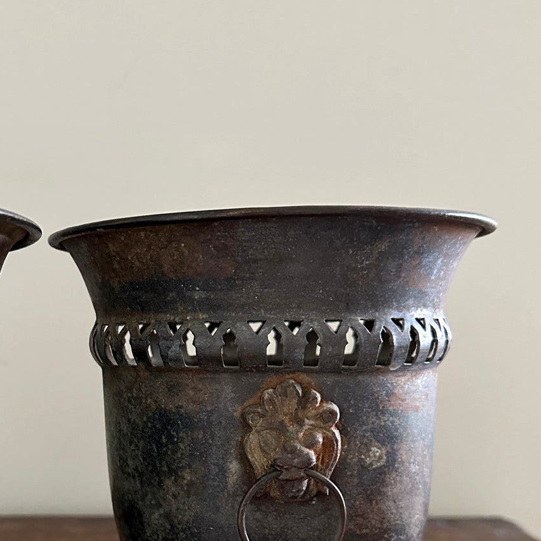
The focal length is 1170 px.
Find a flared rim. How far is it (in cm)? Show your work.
Location: (270, 211)
Opposite edges: (48, 239), (495, 222)
Size in pixels = sqrt((495 - 48)^2 + (239 - 222)^2) = 447 px
Real size ≈ 16.9 cm
Depth = focal length * real size / size in pixels = 1170 * 16.9 / 447 = 44.2 cm
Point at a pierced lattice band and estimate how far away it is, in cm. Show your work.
Location: (277, 343)
Opposite edges: (89, 347), (451, 336)
Size in pixels = sqrt((451 - 89)^2 + (347 - 336)^2) = 362 px
Real size ≈ 14.1 cm
Depth = focal length * real size / size in pixels = 1170 * 14.1 / 362 = 45.6 cm
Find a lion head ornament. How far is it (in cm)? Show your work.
Location: (292, 439)
Opposite edges: (286, 379), (299, 499)
Size in pixels = sqrt((299 - 286)^2 + (499 - 379)^2) = 121 px
Real size ≈ 4.7 cm
Depth = focal length * real size / size in pixels = 1170 * 4.7 / 121 = 45.4 cm
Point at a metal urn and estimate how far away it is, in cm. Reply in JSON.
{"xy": [273, 456], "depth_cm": 45.1}
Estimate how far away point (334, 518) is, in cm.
46.2
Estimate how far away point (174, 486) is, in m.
0.475
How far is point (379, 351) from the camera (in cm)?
45.5
